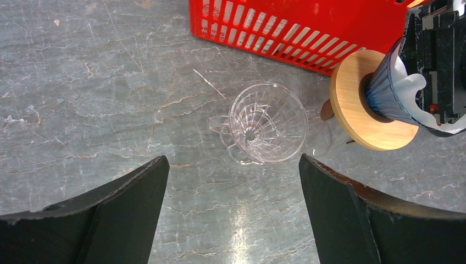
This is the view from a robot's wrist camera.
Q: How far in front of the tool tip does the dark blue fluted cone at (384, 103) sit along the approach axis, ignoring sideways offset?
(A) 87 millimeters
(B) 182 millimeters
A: (A)
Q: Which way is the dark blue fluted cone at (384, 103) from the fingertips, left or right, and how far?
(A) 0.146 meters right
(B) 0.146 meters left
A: (A)
